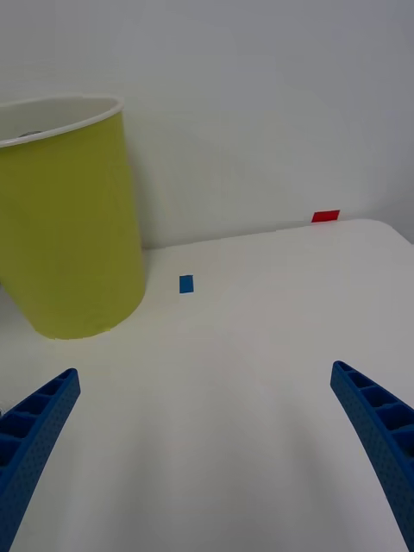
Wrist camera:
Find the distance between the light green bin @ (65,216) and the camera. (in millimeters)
It's roughly 299 mm from the lens.
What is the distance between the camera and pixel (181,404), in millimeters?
Somewhere near 319 mm.
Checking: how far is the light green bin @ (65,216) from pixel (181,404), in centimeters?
I get 20.3 cm.
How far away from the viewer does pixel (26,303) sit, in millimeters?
About 365 mm.
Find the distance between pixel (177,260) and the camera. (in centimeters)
It's roughly 50.7 cm from the lens.
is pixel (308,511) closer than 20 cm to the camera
nope
